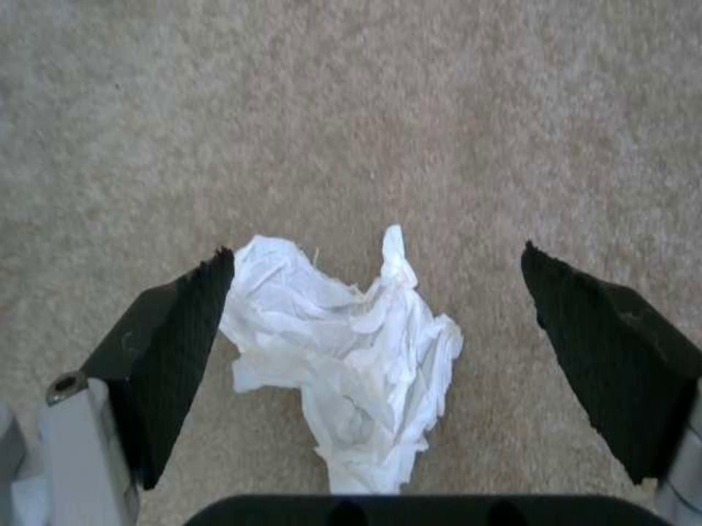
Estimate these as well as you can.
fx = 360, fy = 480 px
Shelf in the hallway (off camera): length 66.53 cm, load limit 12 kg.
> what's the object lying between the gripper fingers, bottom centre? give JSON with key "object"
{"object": "crumpled white tissue"}
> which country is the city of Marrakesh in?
Morocco
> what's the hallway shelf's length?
66.53 cm
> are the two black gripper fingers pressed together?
No, they're apart.
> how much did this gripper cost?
Can't tell the price from a photo.
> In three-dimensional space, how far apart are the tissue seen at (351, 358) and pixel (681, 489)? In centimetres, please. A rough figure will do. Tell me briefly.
Looks like 11 centimetres.
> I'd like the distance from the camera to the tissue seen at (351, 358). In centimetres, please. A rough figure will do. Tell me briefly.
About 16 centimetres from the camera.
